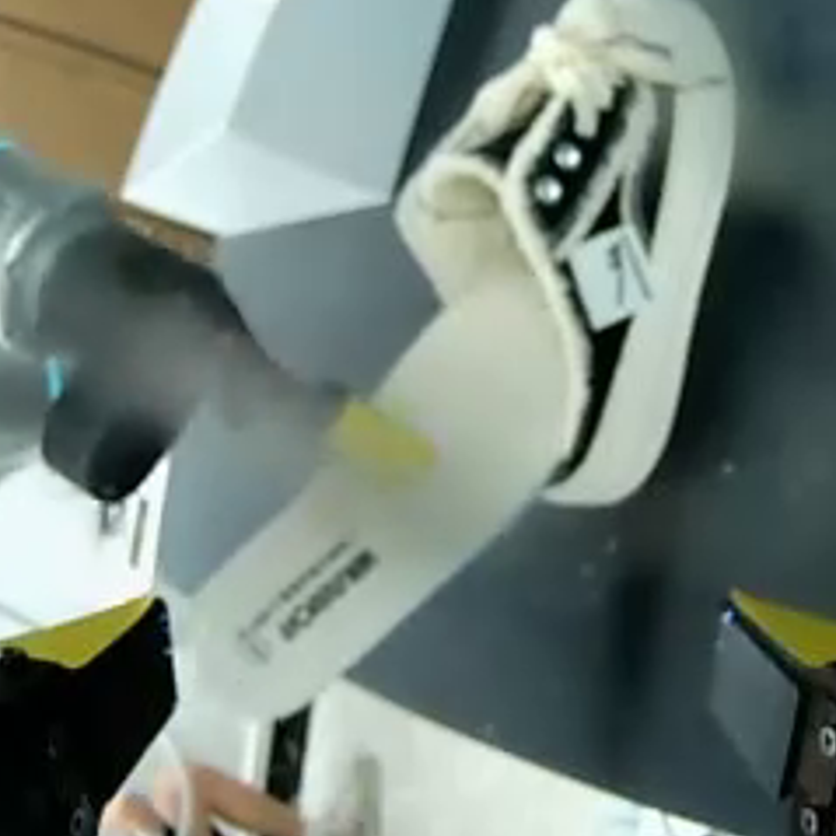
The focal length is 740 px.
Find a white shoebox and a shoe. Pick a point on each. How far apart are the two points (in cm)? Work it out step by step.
White shoebox: pixel (295, 78), depth ≈ 50.4 cm
Shoe: pixel (582, 169), depth ≈ 28.4 cm
Offset across the image ≈ 20.5 cm
Depth offset = 50.4 - 28.4 = 22.0 cm
Distance = √(offset across the image² + depth offset²) = √(20.5² + 22.0²) = 30.1 cm
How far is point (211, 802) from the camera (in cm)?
124.6
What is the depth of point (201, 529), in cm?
70.0
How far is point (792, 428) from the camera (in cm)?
26.1
